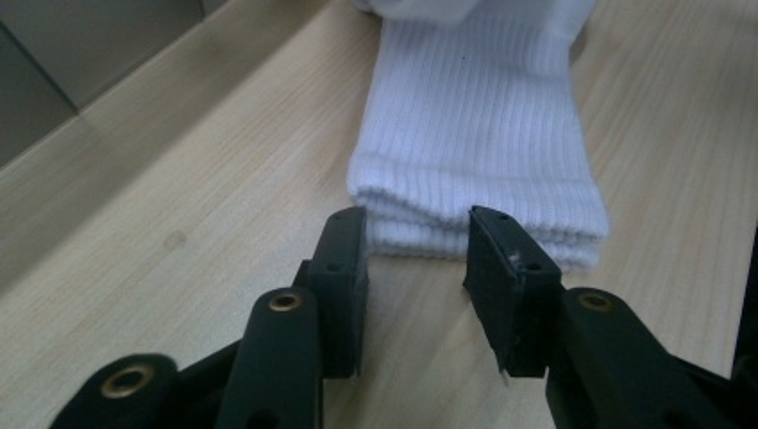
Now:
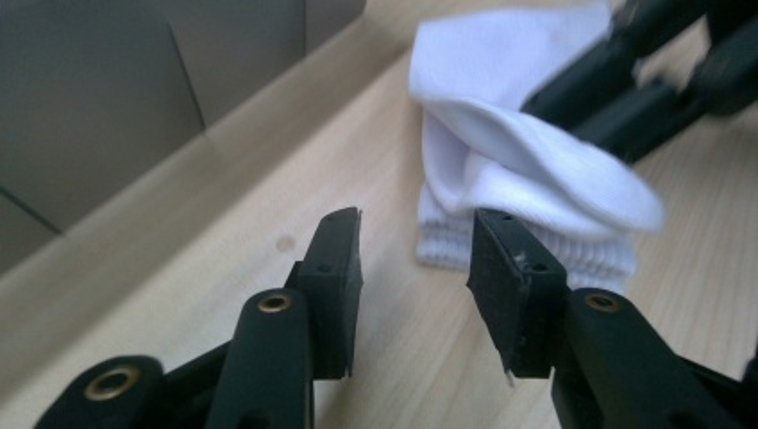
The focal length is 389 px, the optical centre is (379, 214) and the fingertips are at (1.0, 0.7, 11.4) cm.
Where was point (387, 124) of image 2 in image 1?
[305, 86]
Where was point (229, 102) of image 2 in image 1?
[106, 75]
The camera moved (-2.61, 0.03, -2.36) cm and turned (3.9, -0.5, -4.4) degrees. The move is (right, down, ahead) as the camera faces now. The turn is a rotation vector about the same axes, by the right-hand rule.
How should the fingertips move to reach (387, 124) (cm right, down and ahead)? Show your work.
Match in image 1: (305, 86)
Lens distortion: small
Corrected for the turn = (305, 86) rotated by (-3.9, 0.5, 4.4) degrees = (319, 110)
Shift in x = 319 - 387 = -68 px
Pixels from centre = 319 - 379 = -60 px
Depth = (focal length · move right - pixels from centre · move ahead) / shift = (389 · (-2.61) - (-60) · (-2.36)) / (-68) = (-1015.29 - 141.6) / (-68) = -1156.89 / (-68) = 17.0 cm
Right of the camera = (x - centre x) · depth / focal length = (387 - 379) · 17.0 / 389 = 0.3 cm
Down from the camera = (y - centre y) · depth / focal length = (124 - 214) · 17.0 / 389 = -3.9 cm
Offset = (right, down, depth) - fingertips = (0.3, -3.9, 17.0) - (1.0, 0.7, 11.4) = (-0.7, -4.6, 5.6) cm
Between the fingers? no
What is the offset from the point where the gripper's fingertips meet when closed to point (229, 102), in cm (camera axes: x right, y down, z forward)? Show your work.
Match in image 1: (106, 75)
Lens distortion: small
Corrected for the turn = (106, 75) rotated by (-3.9, 0.5, 4.4) degrees = (127, 85)
Shift in x = 127 - 229 = -102 px
Pixels from centre = 127 - 379 = -252 px
Depth = (focal length · move right - pixels from centre · move ahead) / shift = (389 · (-2.61) - (-252) · (-2.36)) / (-102) = (-1015.29 - 594.72) / (-102) = -1610.01 / (-102) = 15.8 cm
Right of the camera = (x - centre x) · depth / focal length = (229 - 379) · 15.8 / 389 = -6.1 cm
Down from the camera = (y - centre y) · depth / focal length = (102 - 214) · 15.8 / 389 = -4.5 cm
Offset = (right, down, depth) - fingertips = (-6.1, -4.5, 15.8) - (1.0, 0.7, 11.4) = (-7.1, -5.2, 4.4) cm
Between the fingers? no
